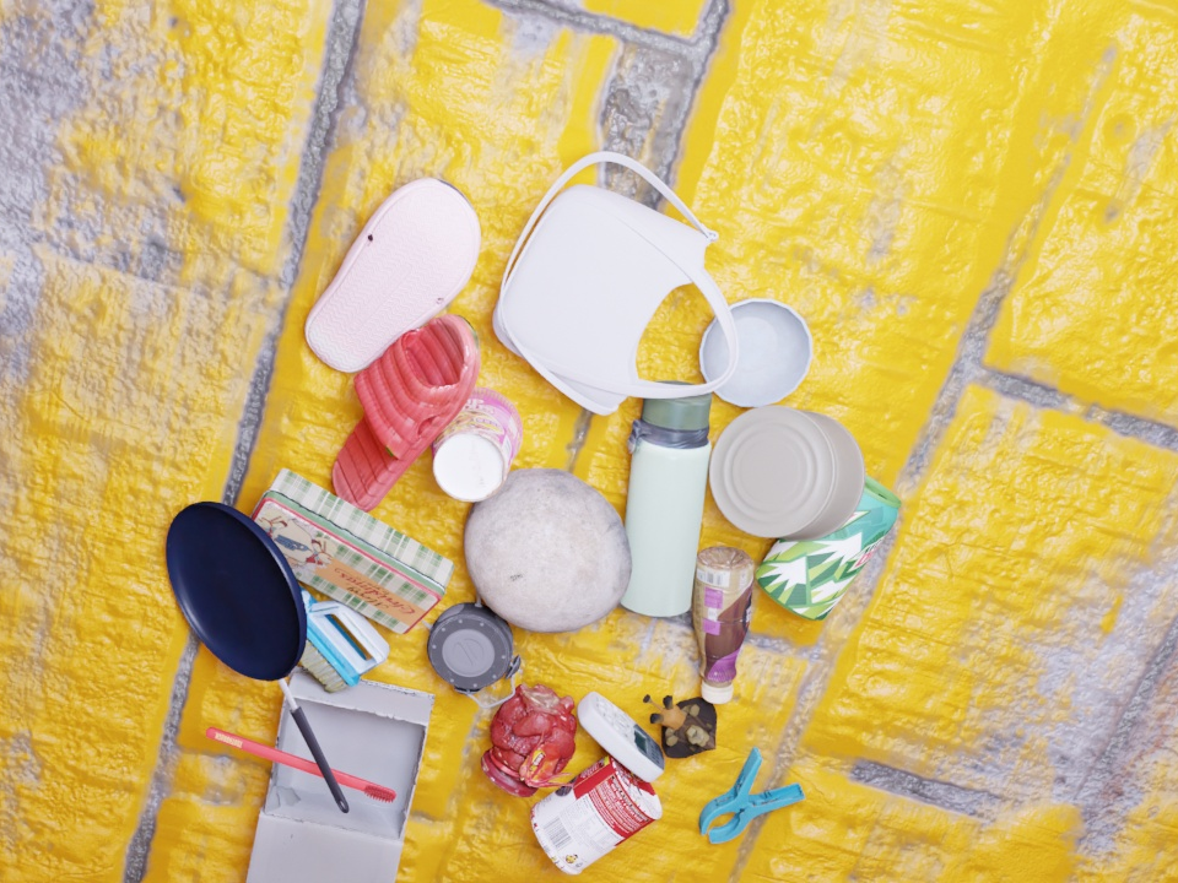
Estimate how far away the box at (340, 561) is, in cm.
114.0
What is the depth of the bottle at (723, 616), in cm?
117.1
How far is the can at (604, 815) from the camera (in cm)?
123.5
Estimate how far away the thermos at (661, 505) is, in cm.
111.8
